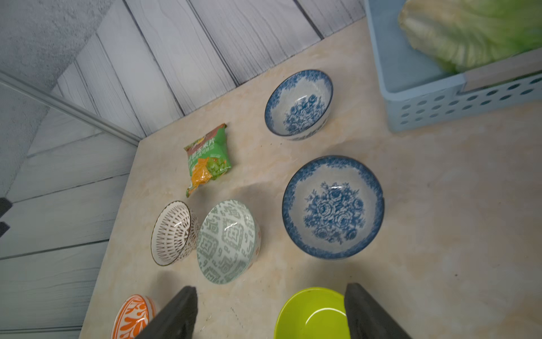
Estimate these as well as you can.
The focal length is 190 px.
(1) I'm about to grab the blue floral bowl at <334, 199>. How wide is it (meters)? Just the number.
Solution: 0.118
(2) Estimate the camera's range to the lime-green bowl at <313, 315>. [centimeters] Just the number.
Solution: 23.1
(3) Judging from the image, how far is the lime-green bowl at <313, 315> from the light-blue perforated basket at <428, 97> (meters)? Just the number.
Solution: 0.259
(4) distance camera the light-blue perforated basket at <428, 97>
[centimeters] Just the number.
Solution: 19.2
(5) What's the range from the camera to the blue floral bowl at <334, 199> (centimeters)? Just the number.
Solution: 27.0
